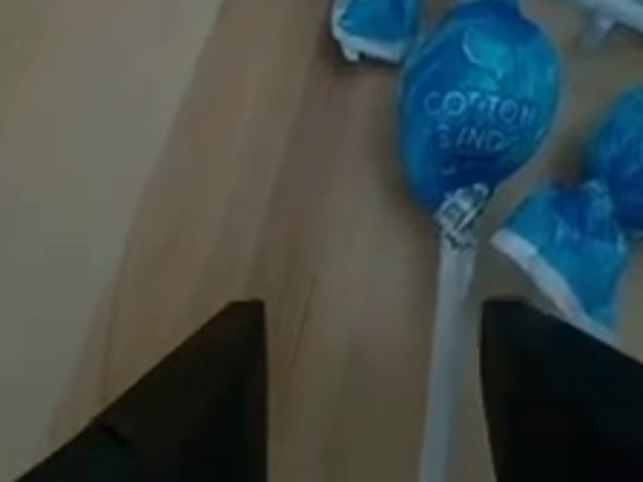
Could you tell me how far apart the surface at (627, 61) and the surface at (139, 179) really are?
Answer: Approx. 7.0 centimeters.
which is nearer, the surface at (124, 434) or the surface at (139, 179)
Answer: The surface at (124, 434).
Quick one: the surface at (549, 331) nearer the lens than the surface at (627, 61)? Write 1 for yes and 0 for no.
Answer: 1
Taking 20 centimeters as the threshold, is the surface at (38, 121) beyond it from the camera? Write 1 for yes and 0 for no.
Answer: 0
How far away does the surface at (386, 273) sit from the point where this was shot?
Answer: Approx. 12.5 centimeters.
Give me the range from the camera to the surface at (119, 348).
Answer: Approx. 12.1 centimeters.
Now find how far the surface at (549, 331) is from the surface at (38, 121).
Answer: Approx. 7.2 centimeters.
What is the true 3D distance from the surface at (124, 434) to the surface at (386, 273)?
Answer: Approx. 5.9 centimeters.
